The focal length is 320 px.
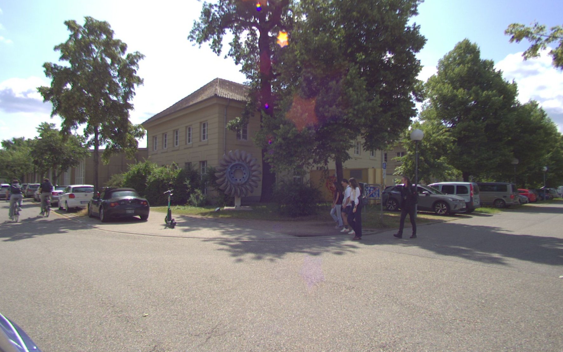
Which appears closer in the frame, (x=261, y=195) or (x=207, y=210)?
(x=207, y=210)

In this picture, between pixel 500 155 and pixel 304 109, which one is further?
pixel 500 155

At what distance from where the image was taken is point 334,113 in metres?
13.0

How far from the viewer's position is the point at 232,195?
1965 cm

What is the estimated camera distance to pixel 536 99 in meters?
27.5

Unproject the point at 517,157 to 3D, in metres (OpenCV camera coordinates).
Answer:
(19.88, -1.48, 27.64)

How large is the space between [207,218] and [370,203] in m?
7.57

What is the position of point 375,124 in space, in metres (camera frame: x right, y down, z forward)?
(4.21, -2.22, 14.41)

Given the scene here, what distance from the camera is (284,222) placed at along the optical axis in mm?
12769

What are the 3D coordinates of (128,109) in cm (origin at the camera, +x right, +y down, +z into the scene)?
(-769, -325, 1573)

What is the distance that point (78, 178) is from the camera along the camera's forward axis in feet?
116

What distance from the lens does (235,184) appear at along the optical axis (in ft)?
54.7

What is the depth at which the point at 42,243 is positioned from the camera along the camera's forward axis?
7742mm

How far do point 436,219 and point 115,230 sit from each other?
1318 cm

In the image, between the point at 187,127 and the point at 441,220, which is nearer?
the point at 441,220

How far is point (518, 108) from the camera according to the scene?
26.5 metres

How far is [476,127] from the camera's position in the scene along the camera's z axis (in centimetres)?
2637

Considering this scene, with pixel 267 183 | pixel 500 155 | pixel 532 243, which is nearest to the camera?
pixel 532 243

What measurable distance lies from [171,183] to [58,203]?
6644 millimetres

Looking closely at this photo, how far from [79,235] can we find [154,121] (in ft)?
80.7

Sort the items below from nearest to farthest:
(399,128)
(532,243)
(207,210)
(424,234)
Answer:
(532,243) → (424,234) → (207,210) → (399,128)

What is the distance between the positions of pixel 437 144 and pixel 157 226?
837 inches

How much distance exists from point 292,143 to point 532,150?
23.7 metres
